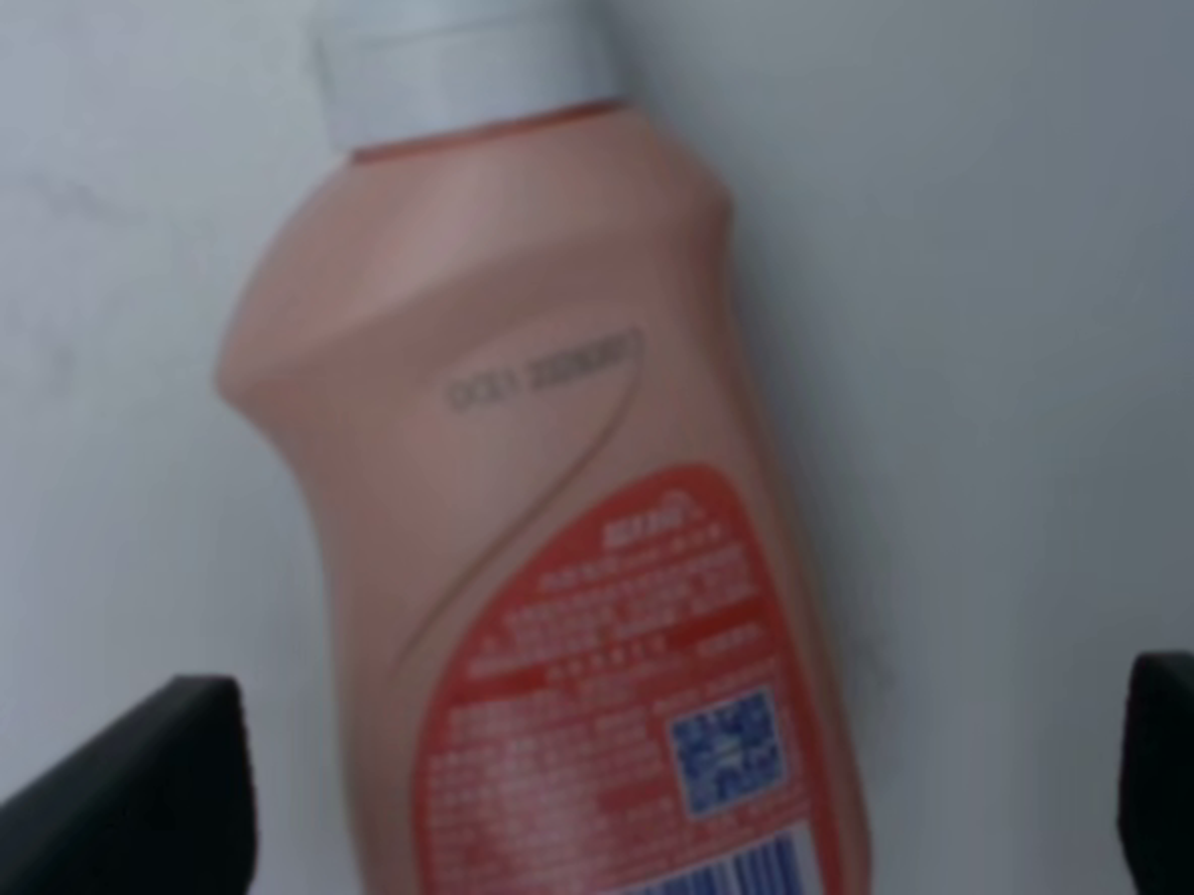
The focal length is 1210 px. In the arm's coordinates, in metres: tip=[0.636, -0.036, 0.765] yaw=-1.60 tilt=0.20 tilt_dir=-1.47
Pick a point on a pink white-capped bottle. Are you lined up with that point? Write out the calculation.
Pink white-capped bottle: pixel (547, 535)
Spot straight below the gripper: (688, 730)
Gap right in the image ≈ -0.013 m
Gap up in the image ≈ 0.022 m
Image right, in the arm's axes = (cos(yaw), sin(yaw)) = (cos(-1.60), sin(-1.60)) = (-0.029, -1.000)
Image up, in the arm's axes = (-sin(yaw), cos(yaw)) = (1.000, -0.029)
Move = gap right * image right + gap up * image up = -0.013 * (-0.029, -1.000) + 0.022 * (1.000, -0.029) = (0.022, 0.012) m
Target = tip + move = (0.636, -0.036) + (0.022, 0.012) = (0.658, -0.024) m
Distance to move = sqrt(0.022^2 + 0.012^2) = 0.025 m
Lined up (within 0.02 m)? 0.025 >= 0.02, so no
